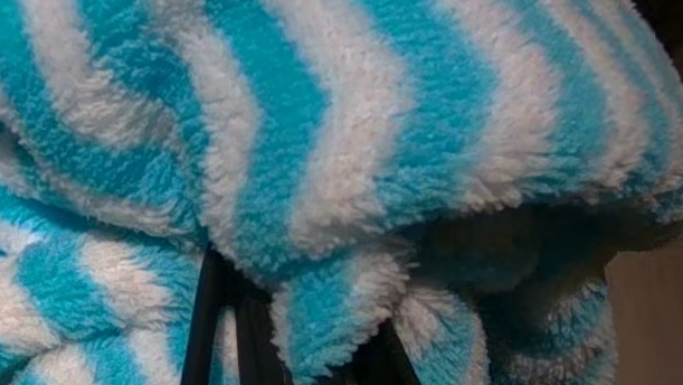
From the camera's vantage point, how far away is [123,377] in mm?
100

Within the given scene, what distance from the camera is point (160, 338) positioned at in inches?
4.10

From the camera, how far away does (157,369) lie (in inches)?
3.98

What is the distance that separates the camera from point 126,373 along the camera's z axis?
0.330ft

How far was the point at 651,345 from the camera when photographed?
0.374 m

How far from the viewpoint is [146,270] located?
104 millimetres

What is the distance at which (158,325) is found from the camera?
104mm
